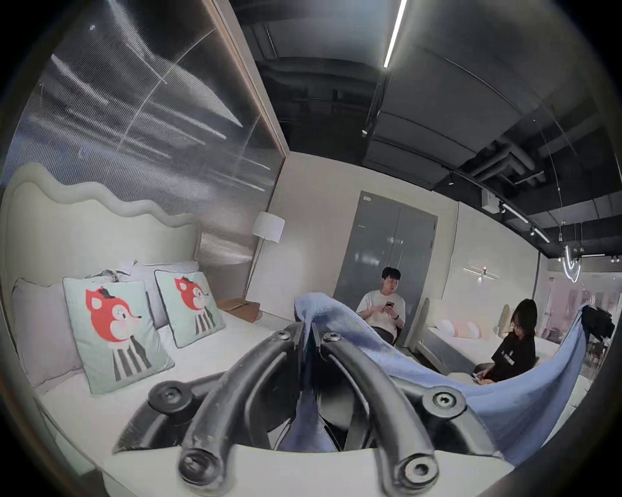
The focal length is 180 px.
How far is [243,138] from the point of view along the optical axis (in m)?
1.644

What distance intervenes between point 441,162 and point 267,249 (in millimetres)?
2866

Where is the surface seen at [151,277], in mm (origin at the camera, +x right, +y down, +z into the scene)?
(-848, 157, 727)

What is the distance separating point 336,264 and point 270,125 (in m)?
2.207

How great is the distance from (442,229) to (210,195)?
134.08 inches

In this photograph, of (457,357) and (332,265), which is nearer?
(457,357)

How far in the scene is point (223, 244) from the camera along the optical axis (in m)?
1.862

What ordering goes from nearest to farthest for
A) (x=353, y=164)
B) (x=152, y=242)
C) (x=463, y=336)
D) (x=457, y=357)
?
(x=152, y=242)
(x=457, y=357)
(x=463, y=336)
(x=353, y=164)

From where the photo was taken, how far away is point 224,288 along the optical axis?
207.3cm

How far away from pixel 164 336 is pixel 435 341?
2.923 meters

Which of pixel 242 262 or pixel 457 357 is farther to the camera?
pixel 242 262

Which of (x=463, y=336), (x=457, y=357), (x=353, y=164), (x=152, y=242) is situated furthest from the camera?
(x=353, y=164)

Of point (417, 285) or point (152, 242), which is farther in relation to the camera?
point (417, 285)

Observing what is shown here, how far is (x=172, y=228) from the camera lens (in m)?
1.028

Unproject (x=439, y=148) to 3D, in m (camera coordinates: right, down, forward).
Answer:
(1.564, -1.230, 1.678)

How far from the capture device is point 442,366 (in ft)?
5.222

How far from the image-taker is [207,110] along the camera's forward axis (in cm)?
100.9

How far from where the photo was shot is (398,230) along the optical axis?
273.5 cm

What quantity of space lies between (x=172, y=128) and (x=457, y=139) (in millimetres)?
2638

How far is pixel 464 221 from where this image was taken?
260.0cm

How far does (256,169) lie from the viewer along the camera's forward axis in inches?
84.86

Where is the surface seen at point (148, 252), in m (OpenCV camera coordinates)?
(-0.995, 0.028, 0.837)

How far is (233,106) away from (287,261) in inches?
86.59
